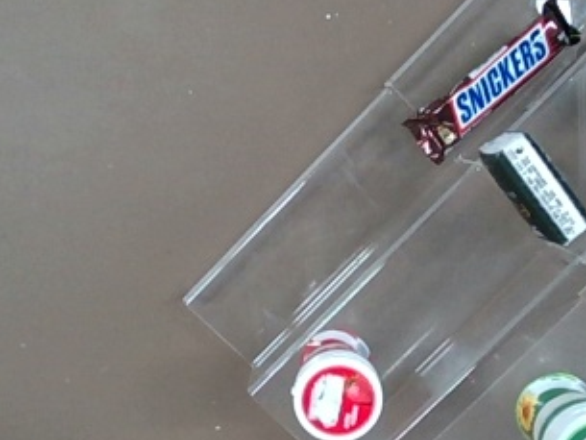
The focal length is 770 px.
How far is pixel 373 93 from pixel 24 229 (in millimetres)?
291

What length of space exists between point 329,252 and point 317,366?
20.3 cm

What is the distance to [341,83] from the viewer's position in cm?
59.5

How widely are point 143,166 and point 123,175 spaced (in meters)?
0.017

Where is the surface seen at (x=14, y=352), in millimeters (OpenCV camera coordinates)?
(-222, 107, 621)

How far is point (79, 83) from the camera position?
60.3 cm

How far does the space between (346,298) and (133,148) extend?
201 mm

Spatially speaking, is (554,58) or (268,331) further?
(268,331)

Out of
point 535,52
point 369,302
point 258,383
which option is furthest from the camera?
point 369,302

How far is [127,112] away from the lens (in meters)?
0.603

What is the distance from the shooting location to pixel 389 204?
0.599 m

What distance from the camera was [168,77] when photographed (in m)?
0.600

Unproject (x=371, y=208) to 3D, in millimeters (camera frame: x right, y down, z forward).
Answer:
(62, -9, 599)

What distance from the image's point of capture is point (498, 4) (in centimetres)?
58.3

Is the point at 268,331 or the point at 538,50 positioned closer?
the point at 538,50

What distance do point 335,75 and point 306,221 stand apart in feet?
0.374

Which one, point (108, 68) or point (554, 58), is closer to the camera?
point (554, 58)

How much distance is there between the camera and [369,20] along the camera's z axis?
592 millimetres

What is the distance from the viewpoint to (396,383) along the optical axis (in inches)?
23.55

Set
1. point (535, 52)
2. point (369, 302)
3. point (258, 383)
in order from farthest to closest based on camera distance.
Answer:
1. point (369, 302)
2. point (258, 383)
3. point (535, 52)

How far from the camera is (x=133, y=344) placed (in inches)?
24.28

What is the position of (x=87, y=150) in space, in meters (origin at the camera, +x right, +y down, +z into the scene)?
(-0.156, -0.052, 0.606)

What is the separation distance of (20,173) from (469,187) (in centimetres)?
34.5
